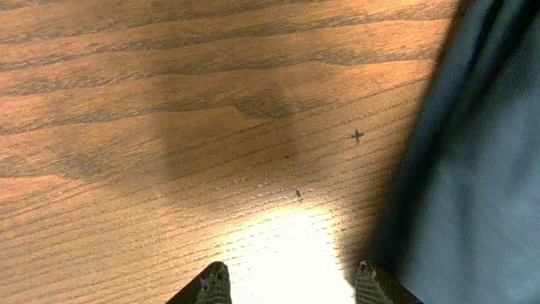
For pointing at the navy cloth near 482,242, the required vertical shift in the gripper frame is down.
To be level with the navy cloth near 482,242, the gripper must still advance 0.043 meters.
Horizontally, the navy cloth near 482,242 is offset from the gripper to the right.
